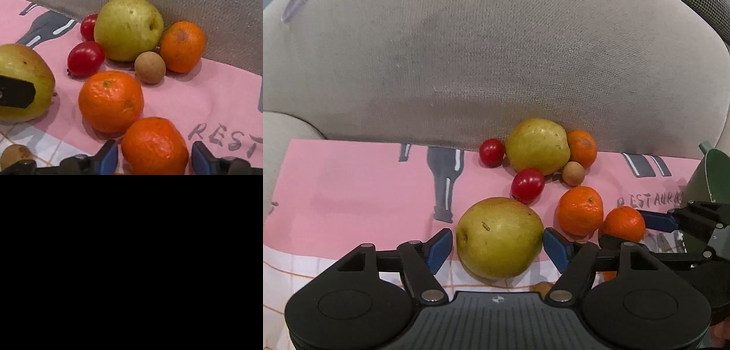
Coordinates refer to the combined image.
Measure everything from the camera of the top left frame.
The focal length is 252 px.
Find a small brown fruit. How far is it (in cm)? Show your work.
Location: (150, 67)
Edges: (149, 51), (149, 85)
Apparent span = 85 - 51 = 34 px
Real span ≈ 2.8 cm
Depth = focal length · real span / apparent span = 252 · 2.8 / 34 = 20.8 cm
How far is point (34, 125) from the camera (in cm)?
18.3
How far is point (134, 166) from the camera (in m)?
0.145
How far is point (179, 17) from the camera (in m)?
0.232
